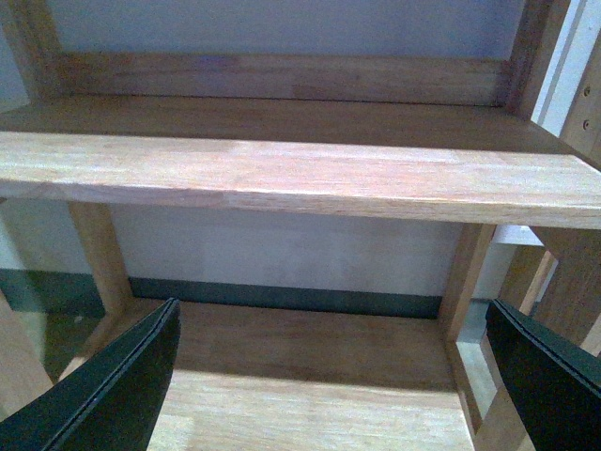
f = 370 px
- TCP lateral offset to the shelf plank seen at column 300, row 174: Left: 8 mm
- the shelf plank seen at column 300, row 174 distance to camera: 299 mm
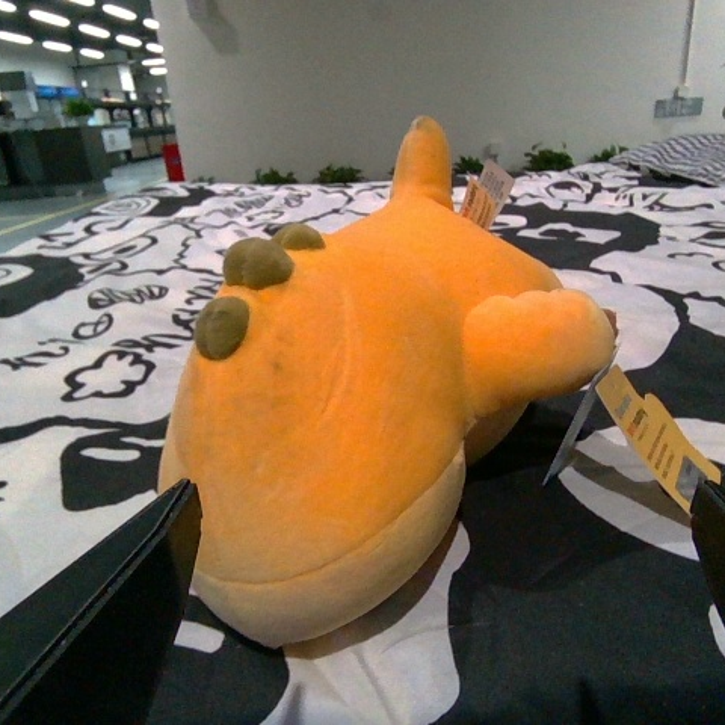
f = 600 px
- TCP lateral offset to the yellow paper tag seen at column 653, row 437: Right: 101 mm
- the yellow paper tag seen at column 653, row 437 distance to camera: 250 mm
